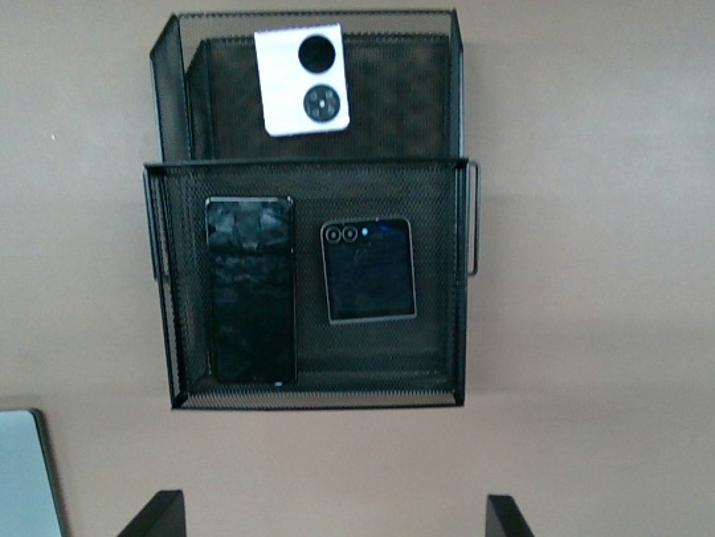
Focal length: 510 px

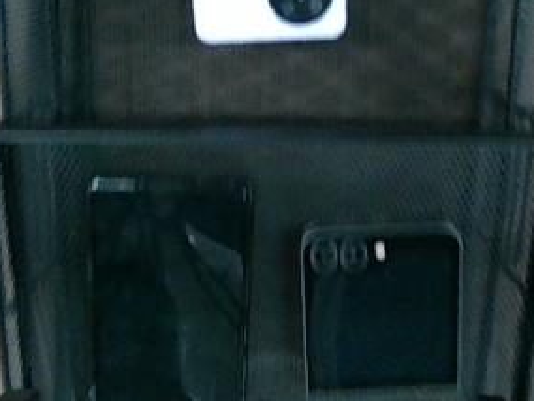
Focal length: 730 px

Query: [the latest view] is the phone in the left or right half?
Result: Right.
